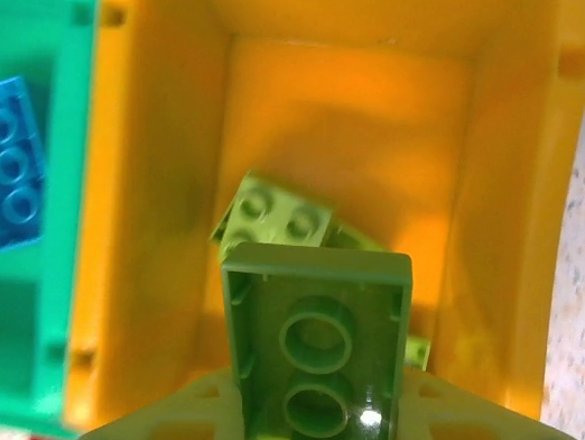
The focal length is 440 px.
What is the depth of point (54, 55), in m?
0.189
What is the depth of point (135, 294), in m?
0.127
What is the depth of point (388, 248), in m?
0.181
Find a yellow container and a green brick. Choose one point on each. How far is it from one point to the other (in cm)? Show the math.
Yellow container: pixel (411, 90), depth ≈ 17.6 cm
Green brick: pixel (317, 317), depth ≈ 7.1 cm
Gap across the image ≈ 8.0 cm
Depth gap = 17.6 − 7.1 = 10.5 cm
Straight-line distance = √(gap across the image² + depth gap²) = √(8.0² + 10.5²) = 13.2 cm
